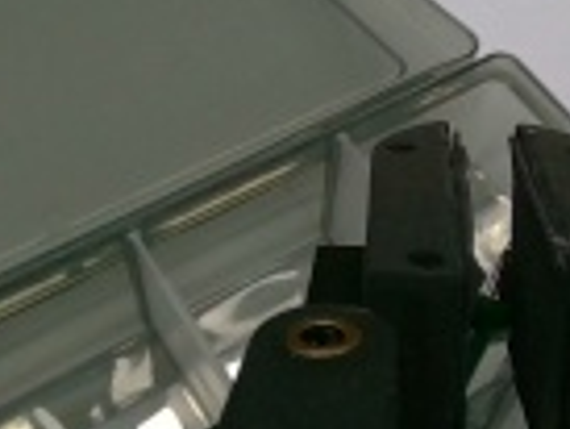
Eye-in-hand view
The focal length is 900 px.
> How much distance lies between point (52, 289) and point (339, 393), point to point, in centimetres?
12.3 centimetres.
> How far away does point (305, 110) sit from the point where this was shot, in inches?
9.1 inches.
